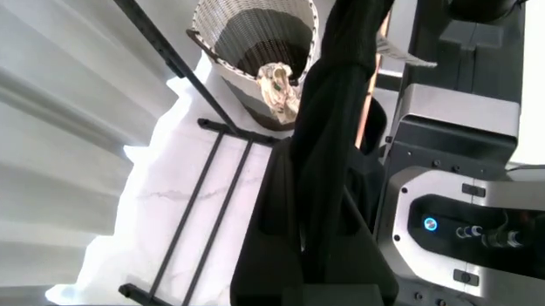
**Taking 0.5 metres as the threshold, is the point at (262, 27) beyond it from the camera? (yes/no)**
Yes

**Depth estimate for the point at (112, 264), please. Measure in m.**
Approximately 1.111 metres.

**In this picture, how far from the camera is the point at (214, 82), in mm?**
Estimated at 1354 millimetres.

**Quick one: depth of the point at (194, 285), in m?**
Depth: 1.022 metres.

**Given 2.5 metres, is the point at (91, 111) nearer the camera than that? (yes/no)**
Yes

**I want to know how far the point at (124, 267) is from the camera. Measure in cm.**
110.0 centimetres, roughly.

